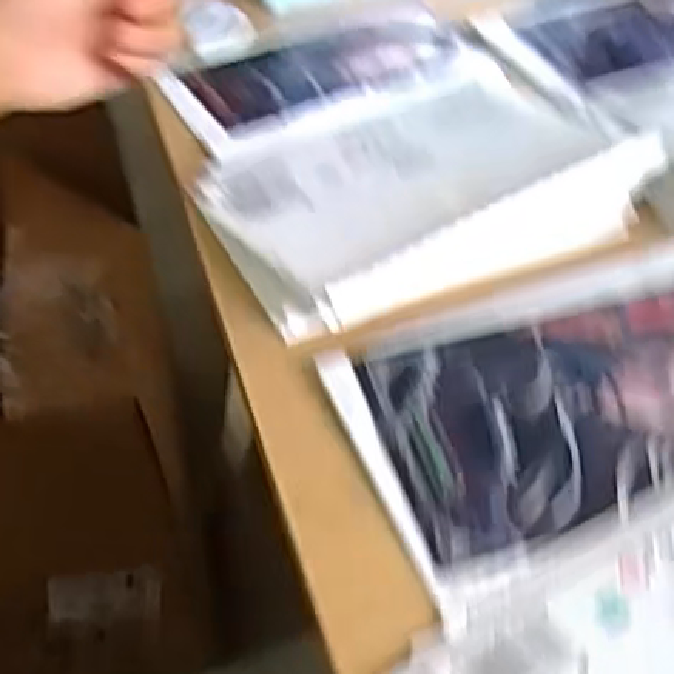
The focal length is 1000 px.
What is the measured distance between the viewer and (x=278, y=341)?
43.2 cm

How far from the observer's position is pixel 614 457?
0.369 meters

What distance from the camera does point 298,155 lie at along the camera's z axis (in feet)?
1.700

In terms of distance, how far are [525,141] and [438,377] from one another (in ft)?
0.516

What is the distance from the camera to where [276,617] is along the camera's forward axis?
45.76 inches

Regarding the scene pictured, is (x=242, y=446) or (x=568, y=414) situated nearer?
(x=568, y=414)

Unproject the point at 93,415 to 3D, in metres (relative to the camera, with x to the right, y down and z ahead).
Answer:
(-0.198, 0.065, 0.823)

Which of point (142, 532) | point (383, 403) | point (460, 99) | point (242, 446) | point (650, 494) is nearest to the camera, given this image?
point (650, 494)

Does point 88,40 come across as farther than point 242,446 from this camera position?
No

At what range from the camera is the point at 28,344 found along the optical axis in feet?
3.069

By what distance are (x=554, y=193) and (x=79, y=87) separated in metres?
0.232

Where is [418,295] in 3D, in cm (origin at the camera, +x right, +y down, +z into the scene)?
(3.6, -1.8, 43.5)

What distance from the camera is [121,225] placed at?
1259mm

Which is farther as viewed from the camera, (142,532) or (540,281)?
(142,532)

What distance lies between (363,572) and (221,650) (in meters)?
0.886

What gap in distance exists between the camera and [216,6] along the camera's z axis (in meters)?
0.660

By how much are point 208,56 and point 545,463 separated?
0.375m

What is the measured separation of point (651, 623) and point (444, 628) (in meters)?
0.067

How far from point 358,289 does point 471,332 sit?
5.3 cm

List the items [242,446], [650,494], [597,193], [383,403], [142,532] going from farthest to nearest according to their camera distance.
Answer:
1. [242,446]
2. [142,532]
3. [597,193]
4. [383,403]
5. [650,494]

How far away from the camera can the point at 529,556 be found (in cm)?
34.0

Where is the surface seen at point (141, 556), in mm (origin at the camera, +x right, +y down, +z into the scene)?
(-180, 202, 922)

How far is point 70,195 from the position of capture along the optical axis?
1.225 m
